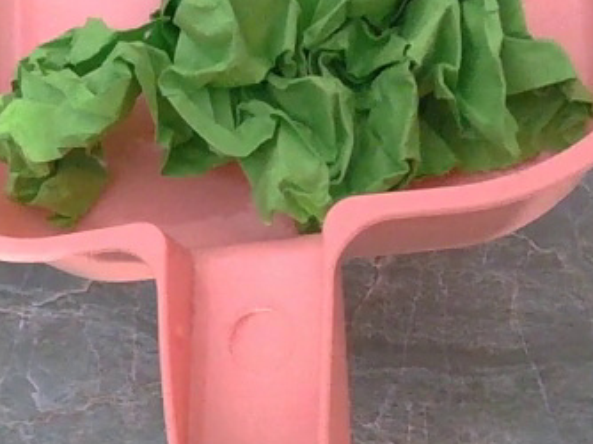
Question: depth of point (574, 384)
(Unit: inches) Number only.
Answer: 7.1

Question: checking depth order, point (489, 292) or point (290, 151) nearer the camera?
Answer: point (290, 151)

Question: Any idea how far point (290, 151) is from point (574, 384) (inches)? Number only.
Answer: 4.4

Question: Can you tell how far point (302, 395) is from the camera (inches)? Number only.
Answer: 3.7

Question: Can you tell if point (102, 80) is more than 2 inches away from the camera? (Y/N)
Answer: Y.

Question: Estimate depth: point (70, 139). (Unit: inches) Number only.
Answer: 4.6

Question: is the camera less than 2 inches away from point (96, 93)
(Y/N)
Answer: N.

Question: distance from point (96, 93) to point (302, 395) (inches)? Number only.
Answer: 2.4

